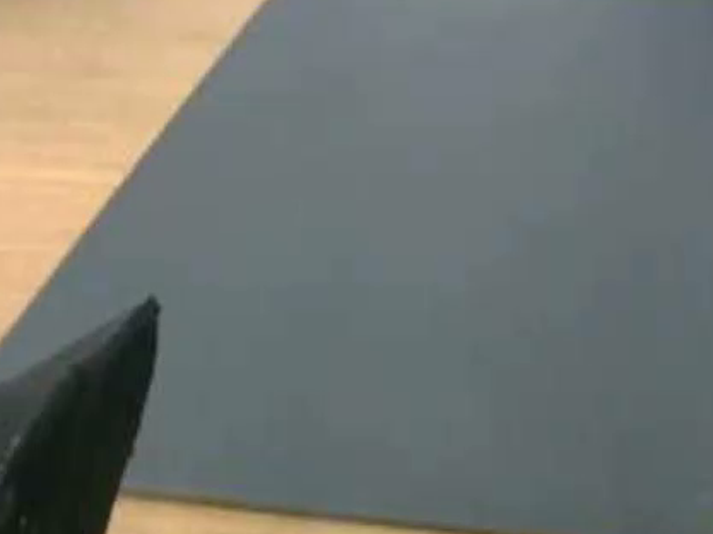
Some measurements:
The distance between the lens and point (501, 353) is 21.6cm.
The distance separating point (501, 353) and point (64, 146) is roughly 18.6cm.
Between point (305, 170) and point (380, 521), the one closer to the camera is point (380, 521).
